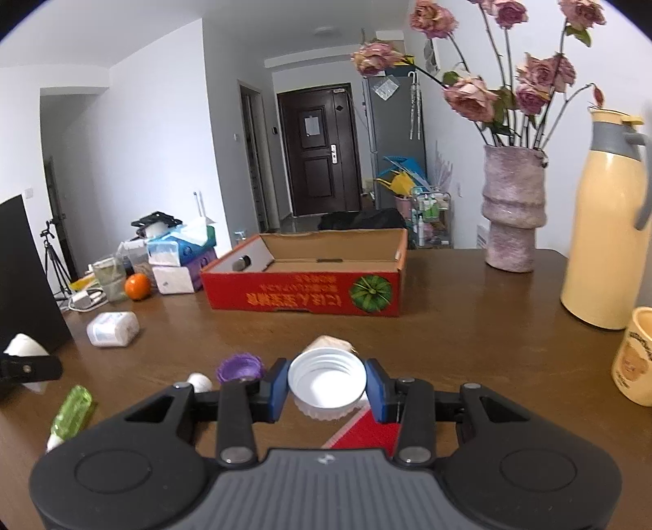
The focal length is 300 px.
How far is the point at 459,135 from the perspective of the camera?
5.078ft

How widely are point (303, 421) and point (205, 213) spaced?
2971 mm

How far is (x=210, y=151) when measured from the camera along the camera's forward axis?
99.91 inches

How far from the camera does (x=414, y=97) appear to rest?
2.464 metres

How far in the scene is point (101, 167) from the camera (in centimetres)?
267.3

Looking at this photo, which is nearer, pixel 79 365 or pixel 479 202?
pixel 79 365

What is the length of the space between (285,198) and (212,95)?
7.817ft

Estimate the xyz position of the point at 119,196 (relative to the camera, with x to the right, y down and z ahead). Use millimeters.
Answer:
(-2450, -1154, 2820)

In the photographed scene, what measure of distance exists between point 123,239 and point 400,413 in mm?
3966

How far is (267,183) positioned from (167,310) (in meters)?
3.779

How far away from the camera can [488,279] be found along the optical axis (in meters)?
0.507

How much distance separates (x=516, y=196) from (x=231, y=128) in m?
3.249

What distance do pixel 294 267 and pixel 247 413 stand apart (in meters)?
0.594

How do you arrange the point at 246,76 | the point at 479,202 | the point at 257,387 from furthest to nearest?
the point at 246,76
the point at 479,202
the point at 257,387

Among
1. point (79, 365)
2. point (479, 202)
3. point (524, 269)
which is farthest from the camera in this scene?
point (479, 202)

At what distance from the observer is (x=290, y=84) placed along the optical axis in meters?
3.952

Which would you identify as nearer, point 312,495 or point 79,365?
point 312,495

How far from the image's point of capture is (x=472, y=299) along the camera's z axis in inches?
17.69

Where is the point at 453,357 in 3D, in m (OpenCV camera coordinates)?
(0.149, 0.074, 0.333)

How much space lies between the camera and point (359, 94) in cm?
394.0

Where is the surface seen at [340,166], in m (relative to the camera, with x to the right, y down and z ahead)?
(0.200, -2.039, 4.531)

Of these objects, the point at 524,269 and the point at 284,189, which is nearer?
the point at 524,269

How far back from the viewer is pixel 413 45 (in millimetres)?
2203
